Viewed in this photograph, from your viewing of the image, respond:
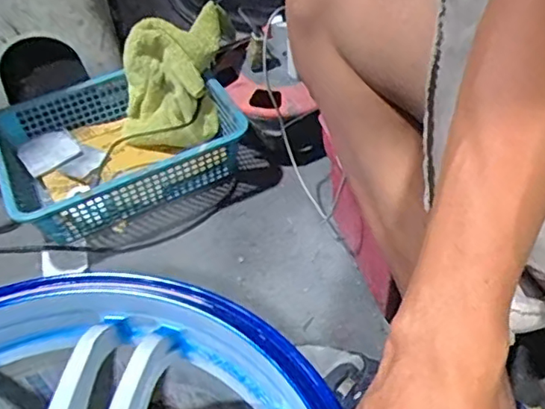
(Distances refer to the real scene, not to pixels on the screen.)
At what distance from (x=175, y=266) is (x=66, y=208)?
142 millimetres

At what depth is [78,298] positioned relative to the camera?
1.560 ft

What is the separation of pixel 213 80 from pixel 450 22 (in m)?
0.455

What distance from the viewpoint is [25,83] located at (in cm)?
97.6

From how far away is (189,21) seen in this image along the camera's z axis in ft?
3.570

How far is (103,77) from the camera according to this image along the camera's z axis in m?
0.813

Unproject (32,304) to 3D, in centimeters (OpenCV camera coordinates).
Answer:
(-18.8, 7.9, 47.3)

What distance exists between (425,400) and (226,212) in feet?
1.717

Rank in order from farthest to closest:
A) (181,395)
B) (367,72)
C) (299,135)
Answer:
(299,135)
(181,395)
(367,72)

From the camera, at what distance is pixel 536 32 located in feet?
0.967

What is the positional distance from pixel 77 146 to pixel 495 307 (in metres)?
0.660

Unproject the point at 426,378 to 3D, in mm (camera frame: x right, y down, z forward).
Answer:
(71, 80, 266)

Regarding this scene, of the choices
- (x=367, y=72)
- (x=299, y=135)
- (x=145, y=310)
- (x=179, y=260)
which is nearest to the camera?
(x=367, y=72)

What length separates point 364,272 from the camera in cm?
66.9

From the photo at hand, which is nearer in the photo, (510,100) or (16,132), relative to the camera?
(510,100)

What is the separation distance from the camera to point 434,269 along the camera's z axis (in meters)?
0.286

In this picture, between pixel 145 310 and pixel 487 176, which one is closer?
pixel 487 176

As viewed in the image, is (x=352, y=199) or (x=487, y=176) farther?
(x=352, y=199)

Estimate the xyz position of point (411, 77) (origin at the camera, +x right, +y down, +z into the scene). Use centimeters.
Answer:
(9.7, -8.8, 39.9)

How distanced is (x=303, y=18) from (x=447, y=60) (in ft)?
0.388

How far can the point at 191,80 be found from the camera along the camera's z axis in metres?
0.785

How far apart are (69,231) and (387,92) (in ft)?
1.557

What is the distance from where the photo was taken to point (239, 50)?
0.848m
